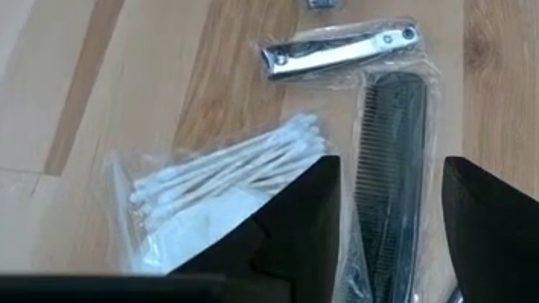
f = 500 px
L/R offset to the silvery clipper at <338, 52> from the tips, in millimeters?
left 14 mm
i need the depth for the wrapped black comb at <384, 136>
In millimeters, please.
approx. 234 mm
Estimate the camera's range to the silvery clipper at <338, 52>. In millimeters, please.
approx. 244 mm
